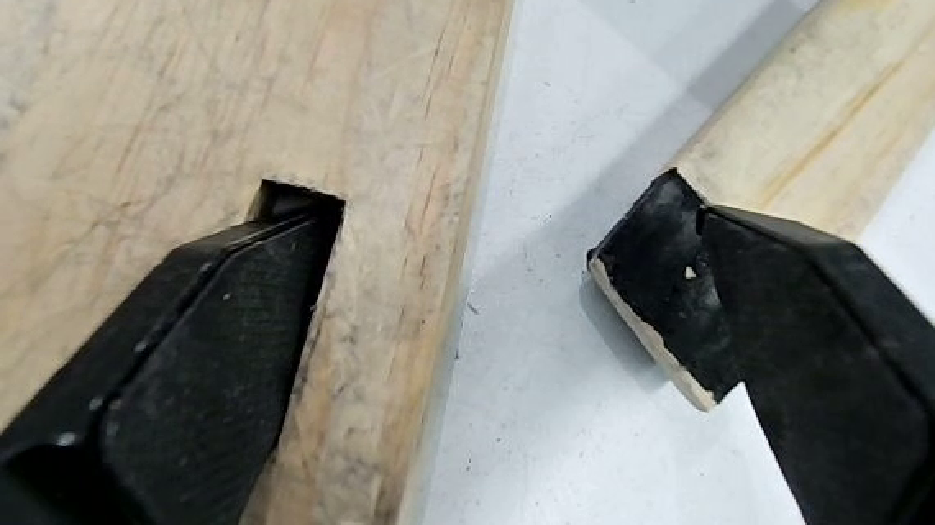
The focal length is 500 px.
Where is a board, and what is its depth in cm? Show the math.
Pixel: (817, 135)
Endpoints: (801, 25), (926, 133)
Size in the image = sqrt((926 - 801)^2 + (133 - 25)^2) = 165 px
Real size: about 4.0 cm
Depth = focal length * real size / size in the image = 500 * 4.0 / 165 = 12.1 cm
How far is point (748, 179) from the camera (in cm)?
11.1
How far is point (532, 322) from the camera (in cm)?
11.5
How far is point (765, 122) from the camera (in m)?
0.12
